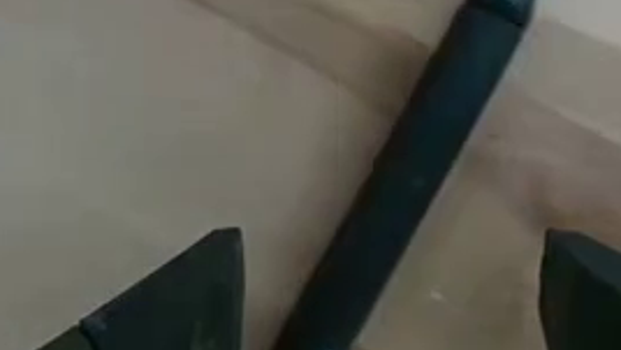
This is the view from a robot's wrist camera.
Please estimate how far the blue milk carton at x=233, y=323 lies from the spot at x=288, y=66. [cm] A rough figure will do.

I can't spot any blue milk carton.

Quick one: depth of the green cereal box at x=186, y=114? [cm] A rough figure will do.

There isn't a green cereal box in this view.

Point to the black pen, then give the depth in cm.

x=385, y=228, 11 centimetres

How far away from the viewer does the spot at x=541, y=232 sit? [cm] A rough figure will do.

11 centimetres

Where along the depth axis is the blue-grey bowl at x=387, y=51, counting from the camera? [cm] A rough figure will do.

I can't spot any blue-grey bowl.

